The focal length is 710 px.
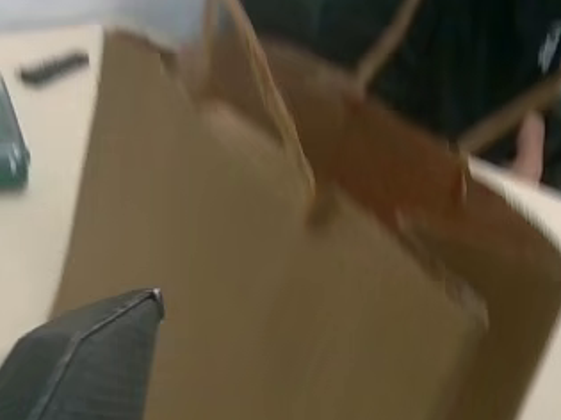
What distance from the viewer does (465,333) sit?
0.160m

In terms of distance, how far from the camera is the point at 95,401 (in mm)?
75

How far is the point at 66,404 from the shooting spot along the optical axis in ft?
0.223

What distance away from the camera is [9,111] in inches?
23.30

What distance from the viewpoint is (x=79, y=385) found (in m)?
0.071

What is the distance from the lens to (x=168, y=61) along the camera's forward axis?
257mm
